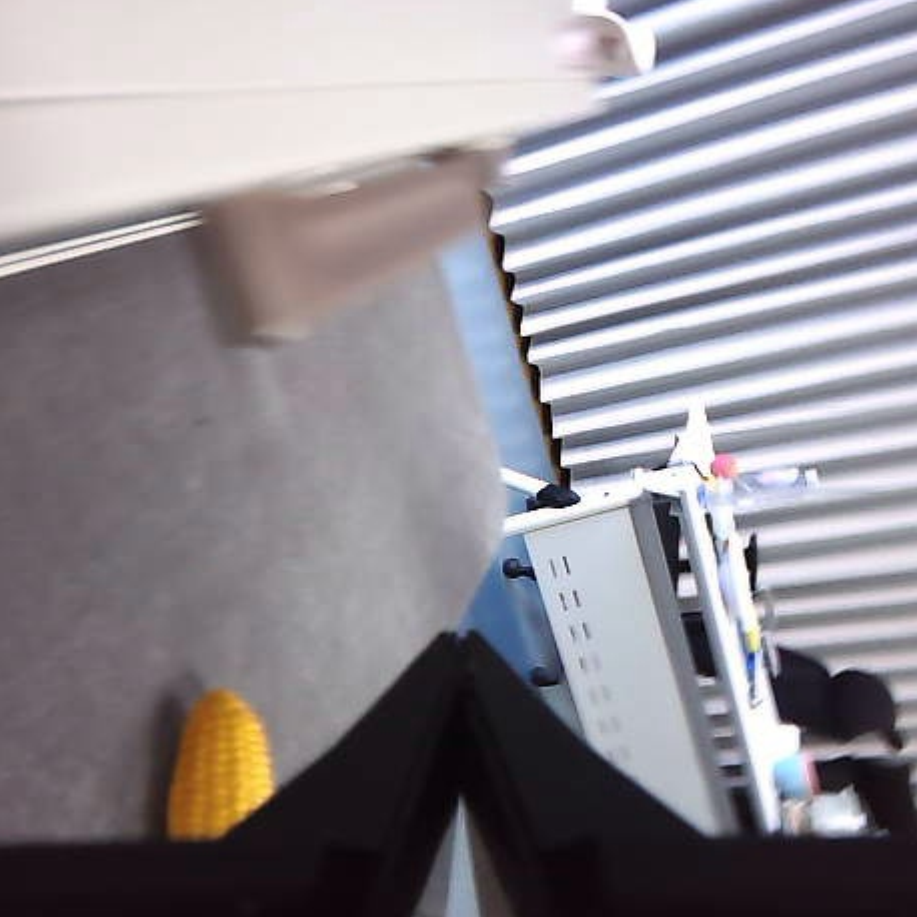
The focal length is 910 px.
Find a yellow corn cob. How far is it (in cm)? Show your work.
Position in the image: (223, 781)
Edges: (177, 763), (271, 763)
Span in the image = 271 - 177 = 94 px
Real span: about 3.9 cm
Depth = focal length * real span / span in the image = 910 * 3.9 / 94 = 37.8 cm
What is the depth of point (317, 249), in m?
0.174
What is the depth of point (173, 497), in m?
0.409
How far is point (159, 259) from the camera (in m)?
0.423
